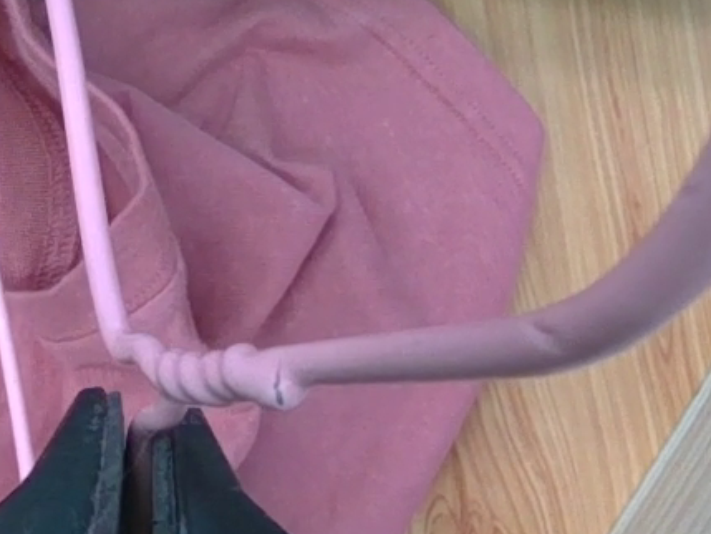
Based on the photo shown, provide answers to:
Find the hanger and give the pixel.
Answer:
[226, 377]

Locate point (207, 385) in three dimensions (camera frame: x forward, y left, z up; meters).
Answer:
(0.121, 0.017, -0.014)

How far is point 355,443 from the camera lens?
0.328m

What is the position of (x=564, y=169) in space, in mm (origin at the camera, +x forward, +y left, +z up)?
(373, -66, 32)

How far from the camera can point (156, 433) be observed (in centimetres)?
12.8

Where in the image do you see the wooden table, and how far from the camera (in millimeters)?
(648, 45), 382 millimeters

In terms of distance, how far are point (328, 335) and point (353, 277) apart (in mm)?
19

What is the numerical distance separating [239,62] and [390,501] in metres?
0.145

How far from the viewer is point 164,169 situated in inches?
12.12

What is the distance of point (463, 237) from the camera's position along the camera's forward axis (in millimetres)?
348

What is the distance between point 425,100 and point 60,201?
0.421 ft

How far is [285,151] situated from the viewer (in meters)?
0.339

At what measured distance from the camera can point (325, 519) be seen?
12.75 inches

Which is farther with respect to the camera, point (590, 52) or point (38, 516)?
point (590, 52)

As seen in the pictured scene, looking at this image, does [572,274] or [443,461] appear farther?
[572,274]

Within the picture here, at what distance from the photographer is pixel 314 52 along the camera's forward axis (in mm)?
347

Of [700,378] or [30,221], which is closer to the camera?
[30,221]

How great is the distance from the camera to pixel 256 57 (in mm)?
344

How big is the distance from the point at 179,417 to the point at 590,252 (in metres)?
0.261
